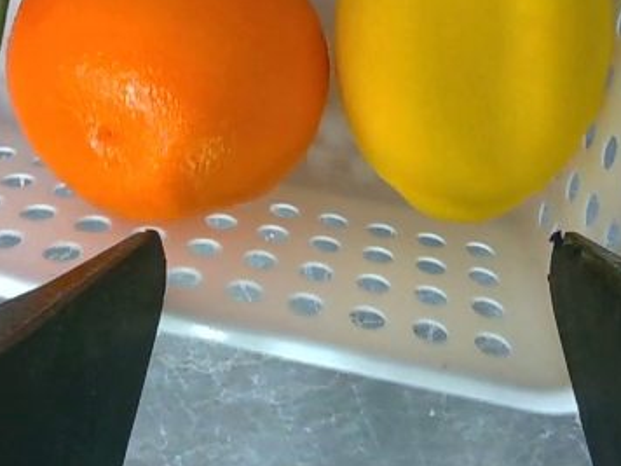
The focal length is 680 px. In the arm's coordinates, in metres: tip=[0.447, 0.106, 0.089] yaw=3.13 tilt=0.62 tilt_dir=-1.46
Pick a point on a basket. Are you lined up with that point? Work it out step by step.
Basket: pixel (328, 285)
Going straight down, the gripper lands at: (376, 158)
Error right in the image ≈ -0.007 m
Error up in the image ≈ -0.016 m
Image right, in the arm's axes = (cos(yaw), sin(yaw)) = (cos(3.13), sin(3.13)) = (-1.000, 0.012)
Image up, in the arm's axes = (-sin(yaw), cos(yaw)) = (-0.012, -1.000)
Move = error right × image right + error up × image up = -0.007 × (-1.000, 0.012) + (-0.016) × (-0.012, -1.000) = (0.007, 0.016) m
Target = tip + move = (0.447, 0.106) + (0.007, 0.016) = (0.454, 0.122) m
Length of the move = √(0.007² + 0.016²) = 0.017 m
Lined up (within 0.02 m)? 0.017 < 0.02, so yes
